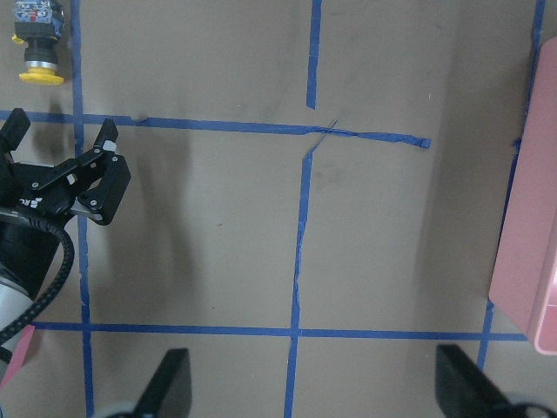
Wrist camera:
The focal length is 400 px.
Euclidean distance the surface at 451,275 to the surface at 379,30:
287 mm
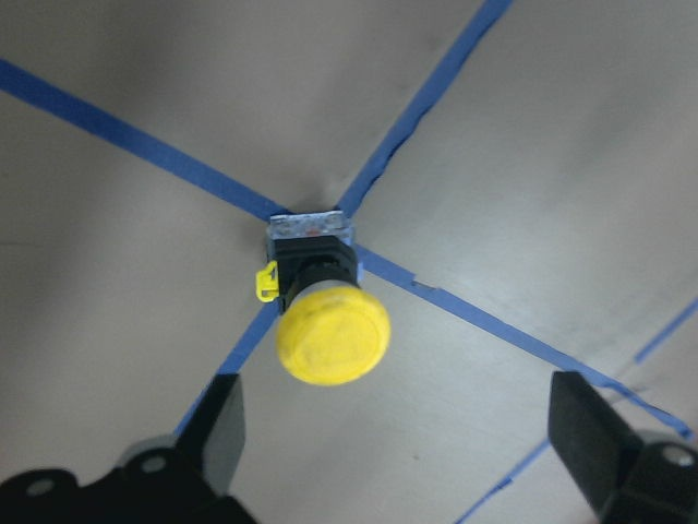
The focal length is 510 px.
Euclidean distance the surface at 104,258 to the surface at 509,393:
249 mm
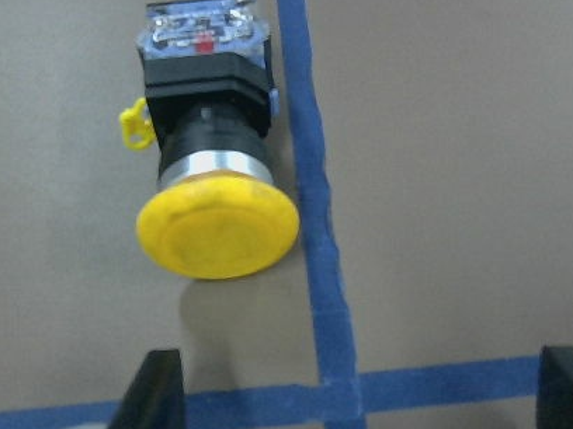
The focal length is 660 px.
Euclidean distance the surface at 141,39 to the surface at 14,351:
89 mm
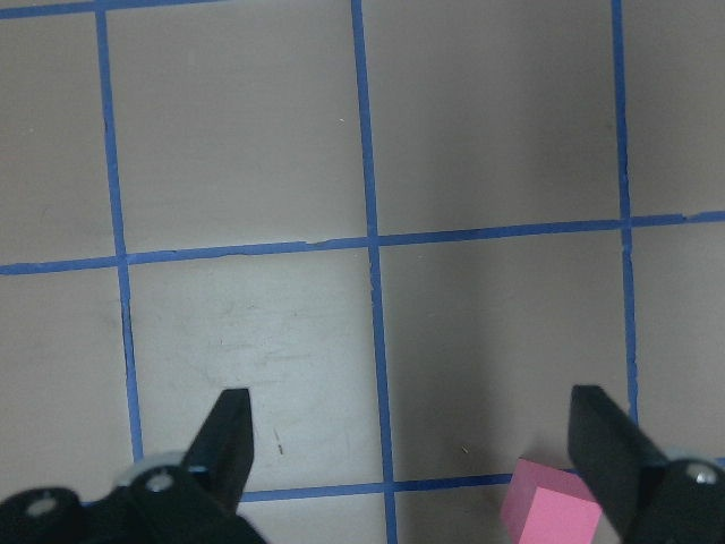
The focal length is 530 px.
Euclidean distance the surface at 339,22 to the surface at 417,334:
301 mm
